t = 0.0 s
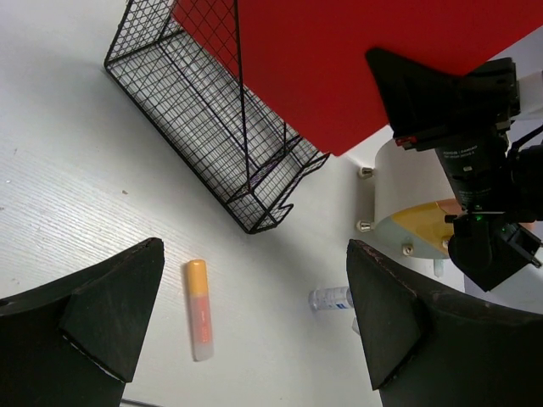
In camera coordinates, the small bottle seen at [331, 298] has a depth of 0.494 meters.
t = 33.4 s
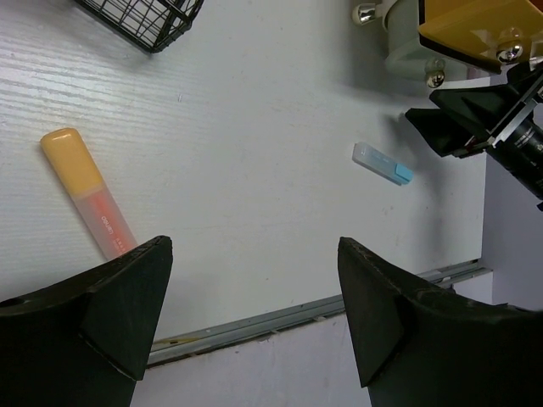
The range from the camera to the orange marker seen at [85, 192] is 0.224 meters.
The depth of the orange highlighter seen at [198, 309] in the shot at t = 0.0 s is 0.402 meters.
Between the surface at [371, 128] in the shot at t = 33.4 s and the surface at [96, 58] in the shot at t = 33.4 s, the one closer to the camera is the surface at [96, 58] in the shot at t = 33.4 s.
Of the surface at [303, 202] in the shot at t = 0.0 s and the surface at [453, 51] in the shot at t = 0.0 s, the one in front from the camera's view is the surface at [453, 51] in the shot at t = 0.0 s.
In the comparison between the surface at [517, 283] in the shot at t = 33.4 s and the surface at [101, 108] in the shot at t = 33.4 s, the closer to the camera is the surface at [101, 108] in the shot at t = 33.4 s.
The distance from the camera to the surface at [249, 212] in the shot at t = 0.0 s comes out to 0.503 meters.
